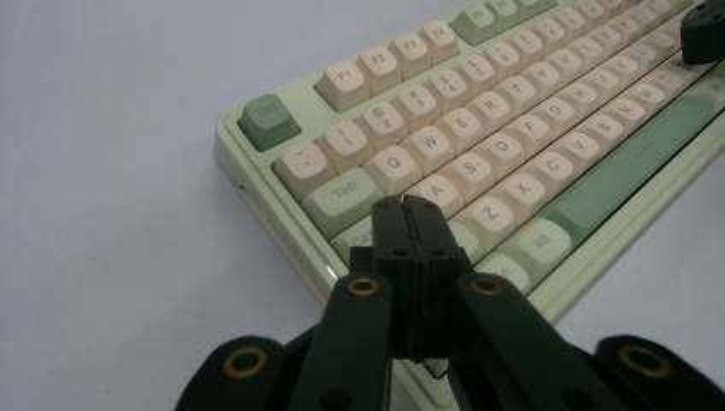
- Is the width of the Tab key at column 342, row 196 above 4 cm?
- No.
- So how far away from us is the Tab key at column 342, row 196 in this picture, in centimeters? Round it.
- Approx. 13 cm.
